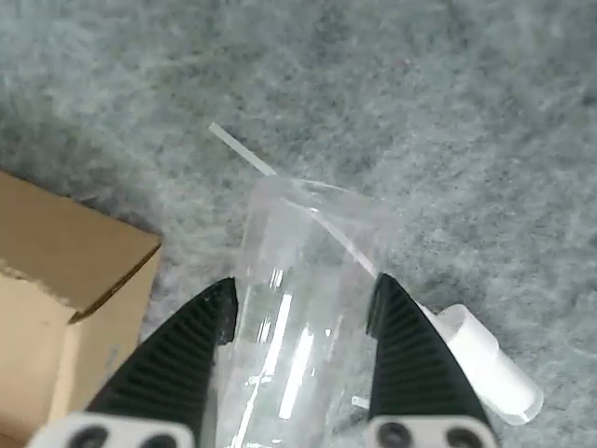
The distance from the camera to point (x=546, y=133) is 140 mm.
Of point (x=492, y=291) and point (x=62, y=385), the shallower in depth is point (x=62, y=385).
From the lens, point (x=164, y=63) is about 152 mm away.
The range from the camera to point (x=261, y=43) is 145 mm.
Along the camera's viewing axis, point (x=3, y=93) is 165 mm out.
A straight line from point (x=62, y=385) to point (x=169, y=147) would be 88 mm long.
